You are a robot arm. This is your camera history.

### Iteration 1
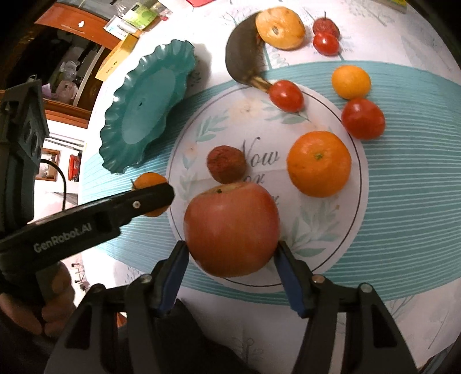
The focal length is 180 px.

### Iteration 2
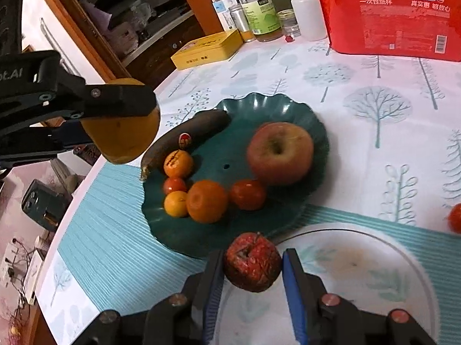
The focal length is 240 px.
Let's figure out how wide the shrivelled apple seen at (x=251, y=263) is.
About 1.1 in.
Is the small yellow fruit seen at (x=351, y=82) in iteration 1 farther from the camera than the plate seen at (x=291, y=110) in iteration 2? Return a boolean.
False
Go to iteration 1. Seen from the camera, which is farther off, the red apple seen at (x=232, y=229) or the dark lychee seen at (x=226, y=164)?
The dark lychee.
